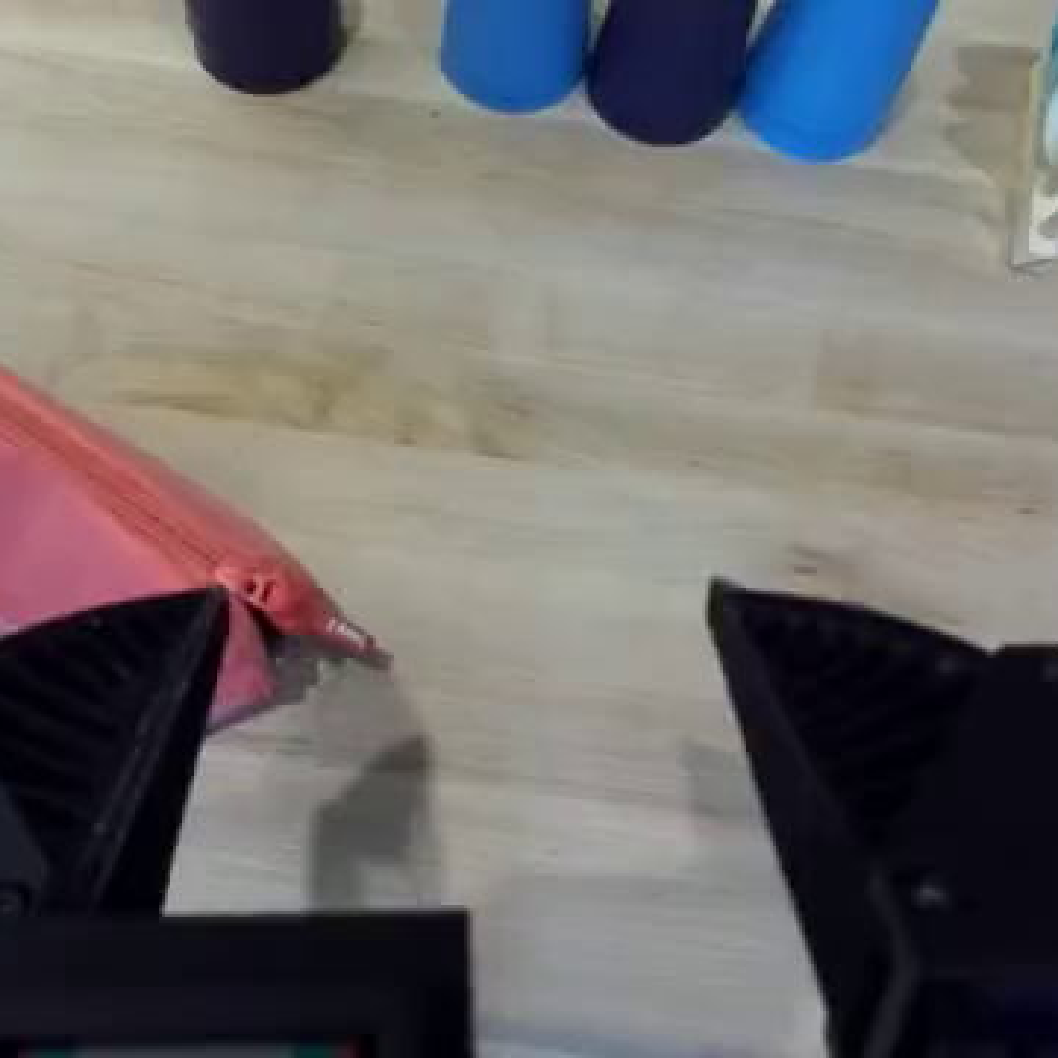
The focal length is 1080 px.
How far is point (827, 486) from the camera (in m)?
0.47
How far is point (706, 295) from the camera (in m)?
0.50
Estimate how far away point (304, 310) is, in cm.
48.4
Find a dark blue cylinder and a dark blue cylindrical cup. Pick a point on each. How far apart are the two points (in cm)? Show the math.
Dark blue cylinder: at (268, 42), depth ≈ 49.9 cm
Dark blue cylindrical cup: at (671, 42), depth ≈ 47.5 cm
Difference in the image plane ≈ 18.2 cm
Depth difference = 49.9 - 47.5 = 2.4 cm
Distance = √(difference in the image plane² + depth difference²) = √(18.2² + 2.4²) = 18.4 cm
